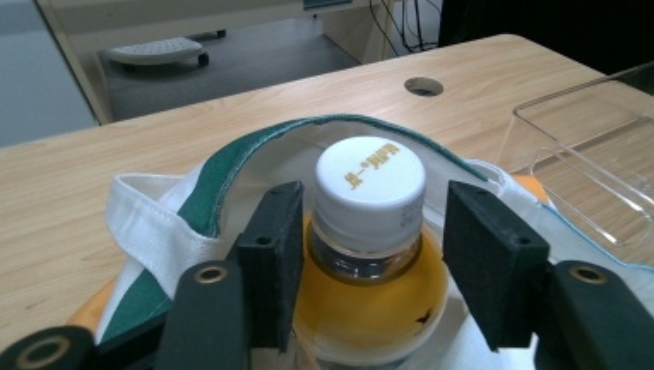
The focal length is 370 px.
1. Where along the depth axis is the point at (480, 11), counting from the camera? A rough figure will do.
53 inches.
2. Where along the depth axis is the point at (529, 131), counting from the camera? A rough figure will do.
11 inches.
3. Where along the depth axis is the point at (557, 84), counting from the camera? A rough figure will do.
19 inches.
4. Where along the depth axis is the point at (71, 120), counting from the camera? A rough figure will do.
50 inches.
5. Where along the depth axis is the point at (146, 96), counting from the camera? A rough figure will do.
64 inches.
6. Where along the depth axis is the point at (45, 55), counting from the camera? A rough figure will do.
44 inches.
